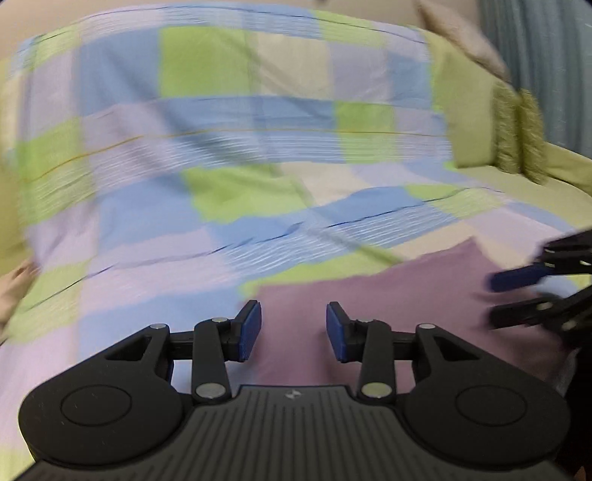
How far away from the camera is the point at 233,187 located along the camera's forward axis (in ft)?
1.431

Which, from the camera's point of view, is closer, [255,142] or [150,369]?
[150,369]

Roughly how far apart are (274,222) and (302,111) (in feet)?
0.873

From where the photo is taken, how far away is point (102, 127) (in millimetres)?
351

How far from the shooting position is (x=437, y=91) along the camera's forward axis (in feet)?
2.030

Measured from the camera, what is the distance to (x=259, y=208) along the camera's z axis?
40.7 cm

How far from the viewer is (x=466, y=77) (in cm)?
67.0

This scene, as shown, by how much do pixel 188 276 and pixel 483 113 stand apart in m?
1.036

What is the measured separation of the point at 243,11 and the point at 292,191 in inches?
15.18

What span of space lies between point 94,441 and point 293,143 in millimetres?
512

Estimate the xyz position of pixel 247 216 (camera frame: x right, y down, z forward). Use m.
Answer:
(-0.067, -0.034, 0.384)

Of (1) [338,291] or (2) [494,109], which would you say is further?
(2) [494,109]

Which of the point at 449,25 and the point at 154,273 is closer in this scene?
the point at 154,273

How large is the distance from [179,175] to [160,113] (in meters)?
0.112

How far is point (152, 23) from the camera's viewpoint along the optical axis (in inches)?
13.23

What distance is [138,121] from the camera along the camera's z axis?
14.74 inches

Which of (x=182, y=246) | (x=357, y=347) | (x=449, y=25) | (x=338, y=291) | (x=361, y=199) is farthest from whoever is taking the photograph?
(x=449, y=25)

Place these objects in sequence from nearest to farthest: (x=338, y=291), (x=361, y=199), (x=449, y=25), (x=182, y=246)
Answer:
(x=338, y=291)
(x=182, y=246)
(x=361, y=199)
(x=449, y=25)

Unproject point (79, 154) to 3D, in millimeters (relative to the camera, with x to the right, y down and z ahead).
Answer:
(-355, -141, 344)

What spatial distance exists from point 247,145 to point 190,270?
0.266 metres

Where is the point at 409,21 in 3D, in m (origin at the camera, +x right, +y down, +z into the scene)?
(0.486, -0.945, 0.864)

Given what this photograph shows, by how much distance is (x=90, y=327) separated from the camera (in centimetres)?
18.8

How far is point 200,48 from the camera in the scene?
15.05 inches
